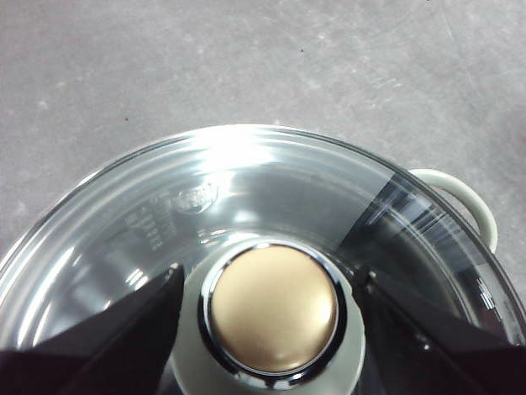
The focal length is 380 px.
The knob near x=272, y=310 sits 11.5 cm from the camera.
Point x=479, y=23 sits 51.3 cm from the camera.
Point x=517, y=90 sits 44.9 cm from the camera.
